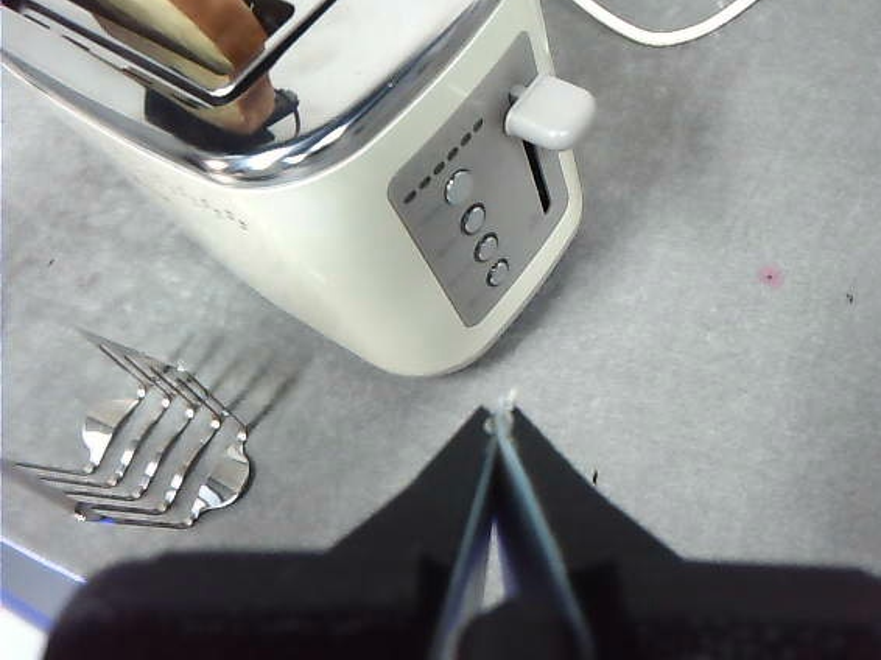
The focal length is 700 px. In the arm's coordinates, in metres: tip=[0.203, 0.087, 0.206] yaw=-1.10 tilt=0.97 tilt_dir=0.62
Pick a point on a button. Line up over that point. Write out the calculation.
Button: pixel (461, 181)
Going straight down, the gripper lands at: (608, 601)
Gap right in the image ≈ -0.034 m
Gap up in the image ≈ 0.125 m
Image right, in the arm's axes = (cos(yaw), sin(yaw)) = (cos(-1.10), sin(-1.10)) = (0.454, -0.891)
Image up, in the arm's axes = (-sin(yaw), cos(yaw)) = (0.891, 0.454)
Move = gap right × image right + gap up × image up = -0.034 × (0.454, -0.891) + 0.125 × (0.891, 0.454) = (0.096, 0.087) m
Goal = tip + move = (0.203, 0.087) + (0.096, 0.087) = (0.299, 0.174) m
Length of the move = √(0.096² + 0.087²) = 0.130 m
Lined up before the move (within 0.02 m)? 0.130 ≥ 0.02, so no
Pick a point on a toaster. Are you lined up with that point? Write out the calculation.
Toaster: pixel (399, 207)
Going straight down, the gripper lands at: (608, 601)
Gap right in the image ≈ -0.052 m
Gap up in the image ≈ 0.105 m
Image right, in the arm's axes = (cos(yaw), sin(yaw)) = (cos(-1.10), sin(-1.10)) = (0.454, -0.891)
Image up, in the arm's axes = (-sin(yaw), cos(yaw)) = (0.891, 0.454)
Move = gap right × image right + gap up × image up = -0.052 × (0.454, -0.891) + 0.105 × (0.891, 0.454) = (0.070, 0.094) m
Goal = tip + move = (0.203, 0.087) + (0.070, 0.094) = (0.273, 0.181) m
Length of the move = √(0.070² + 0.094²) = 0.117 m
Lined up (within 0.02 m)? 0.117 ≥ 0.02, so no
